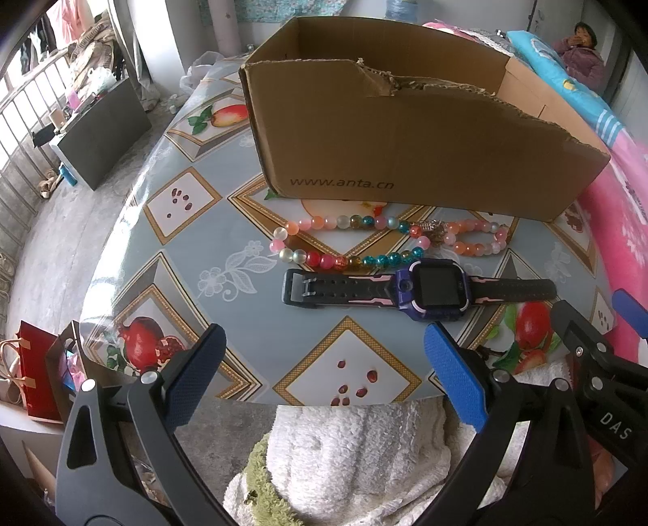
black strap position in the image:
[364, 289]
table in frame:
Y.
camera depth of pixel [470, 362]:
74 millimeters.
